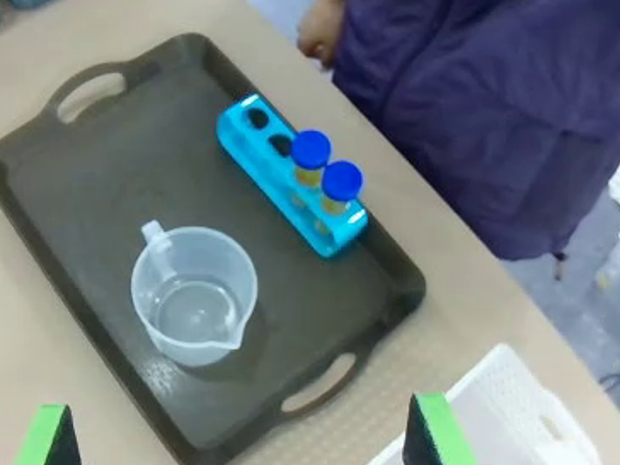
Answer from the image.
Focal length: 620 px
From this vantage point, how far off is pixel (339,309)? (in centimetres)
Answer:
It's about 58.9 centimetres away.
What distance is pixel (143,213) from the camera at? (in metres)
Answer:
0.592 metres from the camera.
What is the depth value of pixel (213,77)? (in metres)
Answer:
Depth: 0.664 metres.
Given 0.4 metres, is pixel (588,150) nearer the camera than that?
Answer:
no
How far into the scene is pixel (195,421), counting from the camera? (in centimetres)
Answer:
That's 52.7 centimetres.
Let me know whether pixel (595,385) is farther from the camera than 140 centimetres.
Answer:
no
